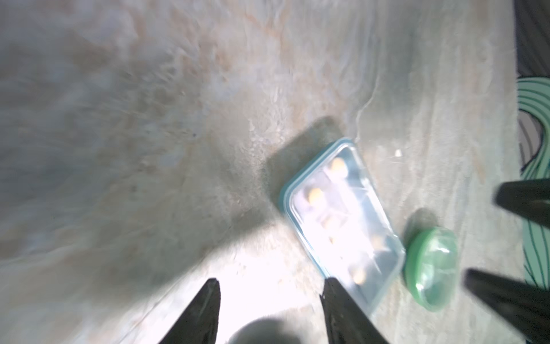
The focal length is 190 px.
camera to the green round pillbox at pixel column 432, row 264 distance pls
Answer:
approx. 18.9cm
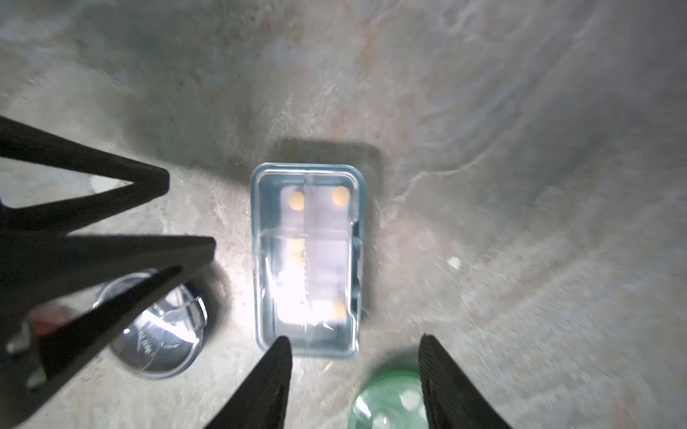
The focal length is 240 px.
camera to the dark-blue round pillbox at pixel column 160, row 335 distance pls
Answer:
approx. 16.5cm
